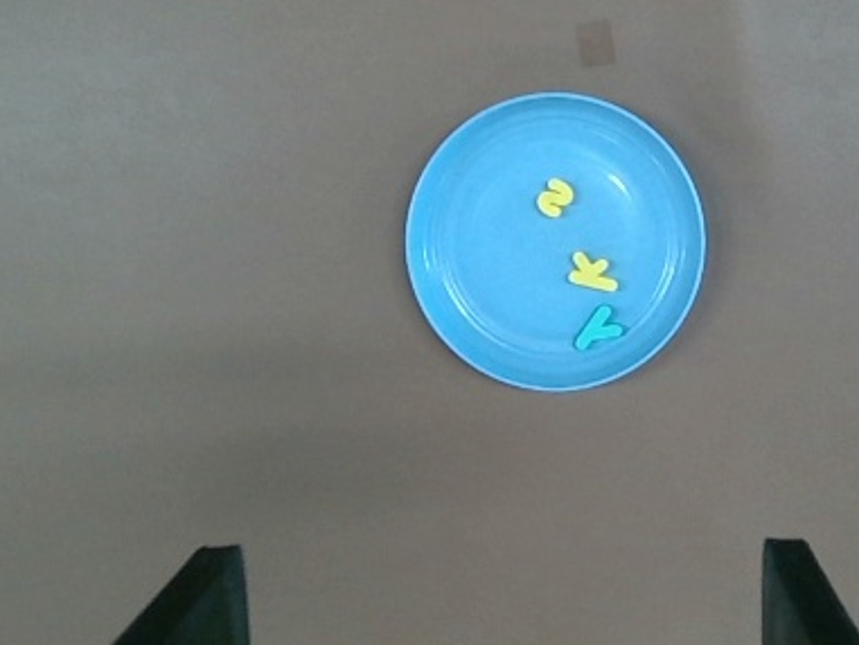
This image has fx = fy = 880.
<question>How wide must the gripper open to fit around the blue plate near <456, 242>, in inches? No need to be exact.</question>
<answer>roughly 8 inches</answer>
